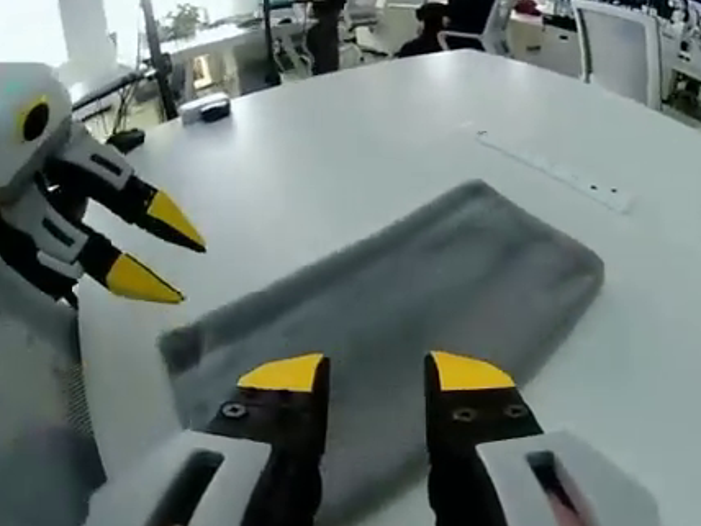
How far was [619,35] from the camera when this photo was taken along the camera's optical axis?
2.137 ft

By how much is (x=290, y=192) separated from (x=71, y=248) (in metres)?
0.274

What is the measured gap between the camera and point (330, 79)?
75.0cm

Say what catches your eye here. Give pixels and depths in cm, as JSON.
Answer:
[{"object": "towel", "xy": [428, 281], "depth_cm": 28.2}]

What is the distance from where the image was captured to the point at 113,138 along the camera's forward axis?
1.790 ft

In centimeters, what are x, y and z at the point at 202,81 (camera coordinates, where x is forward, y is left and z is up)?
(319.9, 168.2, 193.4)

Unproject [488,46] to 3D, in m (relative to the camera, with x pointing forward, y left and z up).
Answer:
(1.637, -0.823, 1.250)

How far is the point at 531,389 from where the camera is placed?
0.685 ft

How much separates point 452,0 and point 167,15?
8.220ft

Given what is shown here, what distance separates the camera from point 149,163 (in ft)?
1.642

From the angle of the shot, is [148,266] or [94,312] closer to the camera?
[94,312]

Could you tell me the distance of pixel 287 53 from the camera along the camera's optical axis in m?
2.070

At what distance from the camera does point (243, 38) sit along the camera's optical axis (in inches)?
70.92

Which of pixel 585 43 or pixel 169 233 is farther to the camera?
pixel 585 43

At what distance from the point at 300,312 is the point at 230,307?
6.1cm

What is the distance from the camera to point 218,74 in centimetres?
293.5

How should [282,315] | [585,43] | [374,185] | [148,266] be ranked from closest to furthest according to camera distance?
1. [282,315]
2. [148,266]
3. [374,185]
4. [585,43]

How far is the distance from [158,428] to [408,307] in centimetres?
21.3
